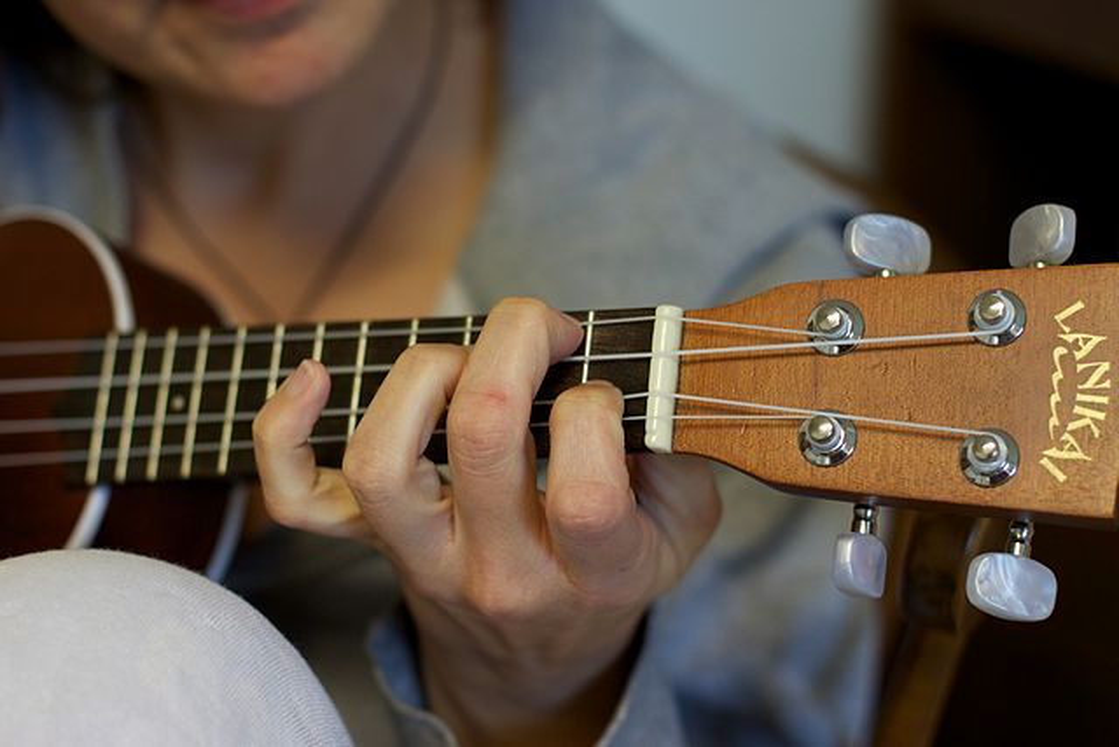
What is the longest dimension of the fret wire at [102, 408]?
47 millimeters
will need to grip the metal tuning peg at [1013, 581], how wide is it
19 millimeters
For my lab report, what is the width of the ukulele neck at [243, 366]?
41 millimeters
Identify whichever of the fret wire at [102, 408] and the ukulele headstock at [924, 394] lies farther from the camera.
the fret wire
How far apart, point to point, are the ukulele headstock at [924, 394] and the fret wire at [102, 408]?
294 millimeters
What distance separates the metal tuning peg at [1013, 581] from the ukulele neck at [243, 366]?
252 millimeters
